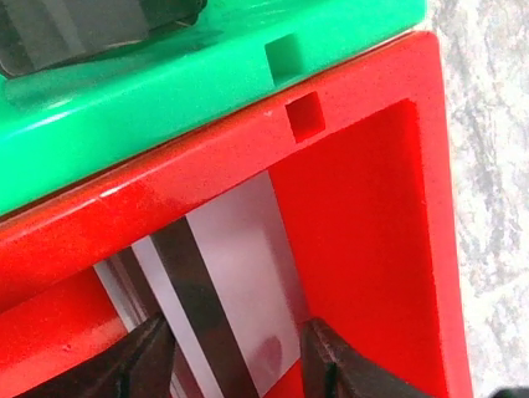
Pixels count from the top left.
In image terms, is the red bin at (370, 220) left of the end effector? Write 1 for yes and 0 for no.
0
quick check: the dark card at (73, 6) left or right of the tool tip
Left.
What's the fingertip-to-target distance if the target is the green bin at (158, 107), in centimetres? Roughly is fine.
About 9 cm.
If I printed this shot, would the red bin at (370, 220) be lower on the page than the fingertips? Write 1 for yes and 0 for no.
0.
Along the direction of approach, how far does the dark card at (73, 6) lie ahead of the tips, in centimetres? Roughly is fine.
About 4 cm.
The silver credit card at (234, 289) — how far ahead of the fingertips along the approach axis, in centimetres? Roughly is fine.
About 1 cm.
